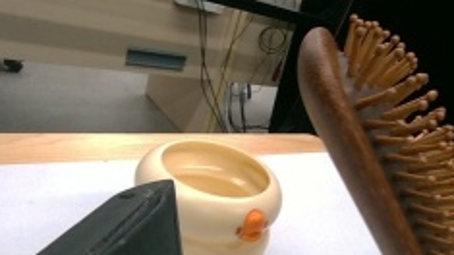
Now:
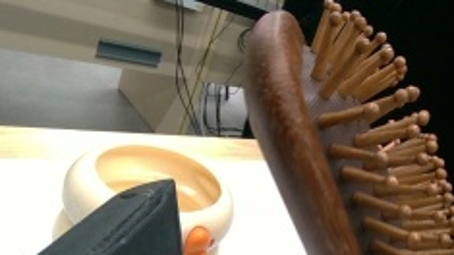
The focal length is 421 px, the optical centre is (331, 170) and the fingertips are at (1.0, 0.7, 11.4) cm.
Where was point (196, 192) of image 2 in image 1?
[244, 182]
